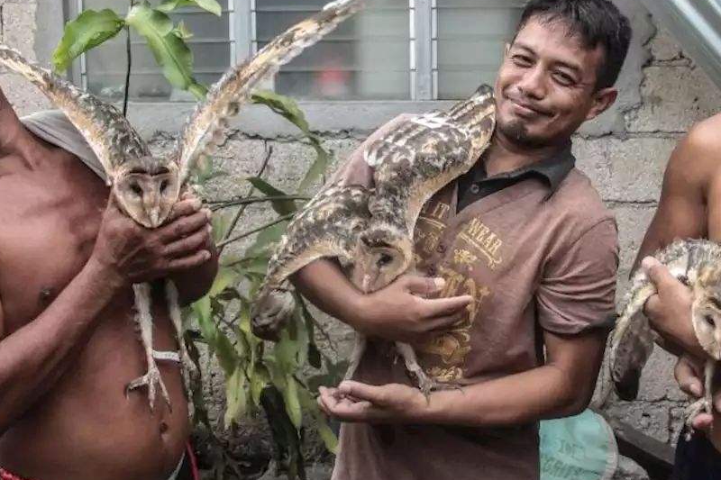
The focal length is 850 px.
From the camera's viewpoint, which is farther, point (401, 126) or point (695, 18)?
point (695, 18)

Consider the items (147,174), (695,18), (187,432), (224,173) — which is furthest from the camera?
(224,173)

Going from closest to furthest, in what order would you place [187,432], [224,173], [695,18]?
[187,432] → [695,18] → [224,173]

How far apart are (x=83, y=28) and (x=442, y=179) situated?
1.72 meters

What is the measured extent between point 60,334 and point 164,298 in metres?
0.34

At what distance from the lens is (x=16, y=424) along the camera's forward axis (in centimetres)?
197

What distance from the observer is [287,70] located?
4.36 meters

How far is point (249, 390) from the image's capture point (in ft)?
11.7

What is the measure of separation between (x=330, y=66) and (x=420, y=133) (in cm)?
253

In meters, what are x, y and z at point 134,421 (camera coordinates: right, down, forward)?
(-0.50, 0.40, 1.96)

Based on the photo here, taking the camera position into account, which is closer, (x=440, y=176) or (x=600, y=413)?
(x=440, y=176)

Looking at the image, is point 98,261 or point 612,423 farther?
point 612,423

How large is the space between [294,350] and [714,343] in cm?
198

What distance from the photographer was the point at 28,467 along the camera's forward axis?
1.98 meters

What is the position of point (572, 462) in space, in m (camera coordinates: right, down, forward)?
(0.93, 0.97, 3.70)

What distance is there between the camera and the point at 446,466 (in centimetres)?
199

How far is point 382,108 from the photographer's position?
415 centimetres

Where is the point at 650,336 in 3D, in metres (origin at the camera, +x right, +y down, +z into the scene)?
(0.74, 0.25, 2.13)

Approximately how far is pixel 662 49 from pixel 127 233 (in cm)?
298

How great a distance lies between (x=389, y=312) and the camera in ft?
5.98

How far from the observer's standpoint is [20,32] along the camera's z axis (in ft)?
14.2

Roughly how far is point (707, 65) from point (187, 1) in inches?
80.8

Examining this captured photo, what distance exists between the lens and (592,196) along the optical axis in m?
1.93
